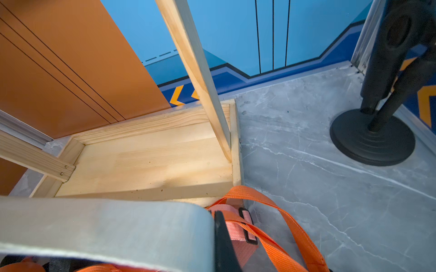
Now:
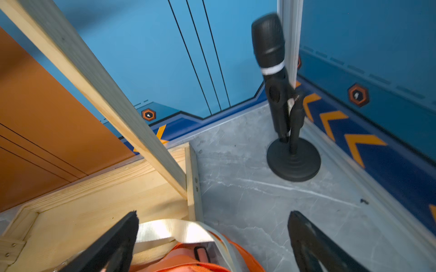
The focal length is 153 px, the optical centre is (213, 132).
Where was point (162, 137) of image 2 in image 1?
hidden
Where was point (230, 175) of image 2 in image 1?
[279, 143]
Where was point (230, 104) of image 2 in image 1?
[286, 63]
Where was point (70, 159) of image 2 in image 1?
[111, 100]
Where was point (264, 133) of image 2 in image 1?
[328, 101]
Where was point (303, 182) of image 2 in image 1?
[380, 167]
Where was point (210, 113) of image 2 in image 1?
[260, 71]
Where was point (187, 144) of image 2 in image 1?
[232, 101]
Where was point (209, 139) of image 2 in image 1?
[255, 101]
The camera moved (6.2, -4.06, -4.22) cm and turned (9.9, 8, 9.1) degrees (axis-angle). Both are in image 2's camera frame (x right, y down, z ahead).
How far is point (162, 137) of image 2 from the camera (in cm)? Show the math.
Same point in image 1: hidden, so can't triangulate
Estimated depth: about 56.2 cm
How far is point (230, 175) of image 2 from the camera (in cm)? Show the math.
Same point in image 1: (279, 143)
Lens distortion: small
Without the rotation = (279, 143) rotated by (-9.9, -8, -9.1) degrees = (259, 160)
Shift in x = 259 - 230 = 29 px
Pixels from centre = 259 - 213 = 46 px
Depth = (focal length * move right - pixels from centre * move ahead) / shift = (153 * 6.2 - 46 * (-4.22)) / 29 = (948.6 - (-194.12)) / 29 = 1142.72 / 29 = 39.4 cm
